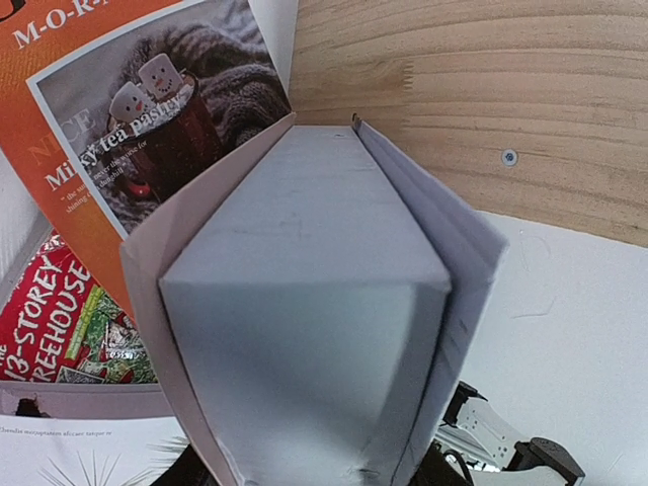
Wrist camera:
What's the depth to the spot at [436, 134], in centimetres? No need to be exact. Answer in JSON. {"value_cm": 21}
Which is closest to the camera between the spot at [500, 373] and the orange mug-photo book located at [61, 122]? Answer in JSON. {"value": "orange mug-photo book located at [61, 122]"}
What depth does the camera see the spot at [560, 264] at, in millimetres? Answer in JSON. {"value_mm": 621}
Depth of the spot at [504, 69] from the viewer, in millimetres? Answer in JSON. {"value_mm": 172}
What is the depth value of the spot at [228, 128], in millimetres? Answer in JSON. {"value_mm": 208}
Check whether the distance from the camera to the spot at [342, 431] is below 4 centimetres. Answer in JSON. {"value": false}
